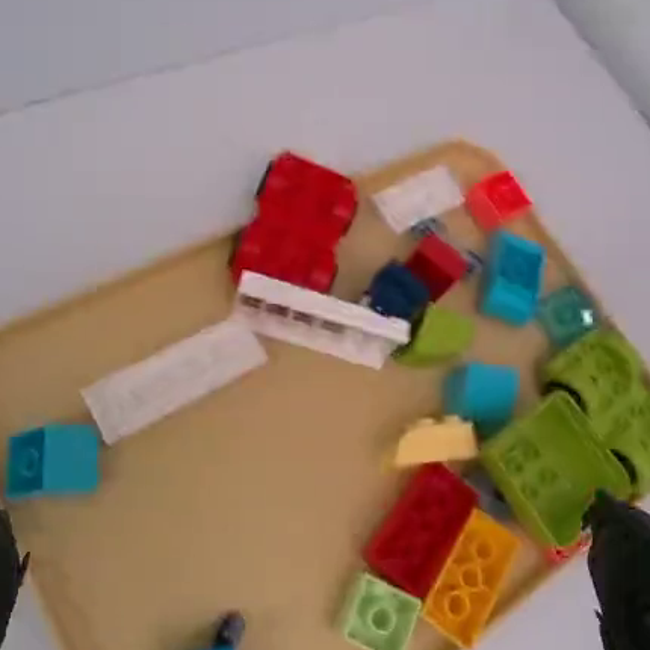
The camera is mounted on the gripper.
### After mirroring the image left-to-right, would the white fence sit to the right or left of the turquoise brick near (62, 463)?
left

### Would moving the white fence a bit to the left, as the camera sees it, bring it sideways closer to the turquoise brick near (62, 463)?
yes

